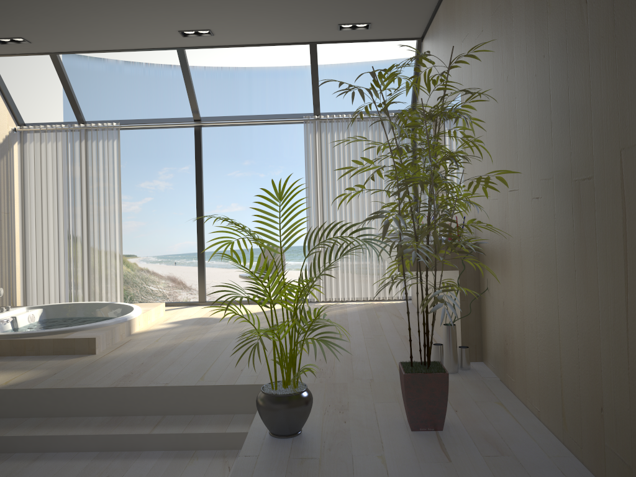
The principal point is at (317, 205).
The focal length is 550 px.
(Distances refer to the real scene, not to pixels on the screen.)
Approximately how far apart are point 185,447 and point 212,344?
1.36 meters

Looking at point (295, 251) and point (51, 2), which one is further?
point (295, 251)

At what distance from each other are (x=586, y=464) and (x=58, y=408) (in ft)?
9.29

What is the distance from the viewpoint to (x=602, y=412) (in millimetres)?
1947

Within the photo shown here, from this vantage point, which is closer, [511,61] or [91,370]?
[511,61]

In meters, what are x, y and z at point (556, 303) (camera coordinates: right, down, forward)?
(1.01, 0.41, 2.33)

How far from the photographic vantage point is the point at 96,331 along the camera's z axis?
431cm

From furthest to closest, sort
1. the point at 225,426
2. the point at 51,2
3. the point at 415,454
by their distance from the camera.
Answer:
the point at 51,2
the point at 225,426
the point at 415,454

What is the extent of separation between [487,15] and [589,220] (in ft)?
5.58

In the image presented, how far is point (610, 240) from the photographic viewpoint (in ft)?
6.09

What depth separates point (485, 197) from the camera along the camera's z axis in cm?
340

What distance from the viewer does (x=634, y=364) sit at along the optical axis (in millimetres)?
1726

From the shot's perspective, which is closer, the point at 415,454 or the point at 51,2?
the point at 415,454

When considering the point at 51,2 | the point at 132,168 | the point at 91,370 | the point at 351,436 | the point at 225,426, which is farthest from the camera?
the point at 132,168

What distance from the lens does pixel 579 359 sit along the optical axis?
212 cm

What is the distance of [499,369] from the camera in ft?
10.5

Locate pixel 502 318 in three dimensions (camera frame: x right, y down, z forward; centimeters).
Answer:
(105, 64, 312)

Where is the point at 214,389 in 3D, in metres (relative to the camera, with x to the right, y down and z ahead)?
(-0.61, 1.08, 3.24)

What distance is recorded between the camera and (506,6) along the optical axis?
2879 millimetres

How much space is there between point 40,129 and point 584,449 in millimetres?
6133

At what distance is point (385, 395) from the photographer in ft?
9.78

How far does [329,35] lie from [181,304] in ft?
11.1

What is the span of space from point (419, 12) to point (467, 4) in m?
1.24
